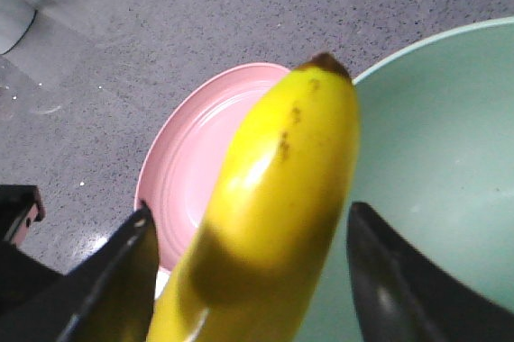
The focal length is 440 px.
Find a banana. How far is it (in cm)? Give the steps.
Position in the image: (240, 285)
Endpoints: (214, 186), (330, 240)
Size in the image = √((330 - 214)² + (240 - 186)²) = 128 px
Actual size ≈ 3.4 cm
Distance from the camera = focal length × actual size / size in the image = 440 × 3.4 / 128 = 11.7 cm
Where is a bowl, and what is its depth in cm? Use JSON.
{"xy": [443, 171], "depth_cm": 25.3}
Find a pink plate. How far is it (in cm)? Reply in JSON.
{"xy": [180, 170], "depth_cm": 43.0}
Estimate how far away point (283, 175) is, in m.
0.108
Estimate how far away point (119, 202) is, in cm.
47.0
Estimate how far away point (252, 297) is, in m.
0.110
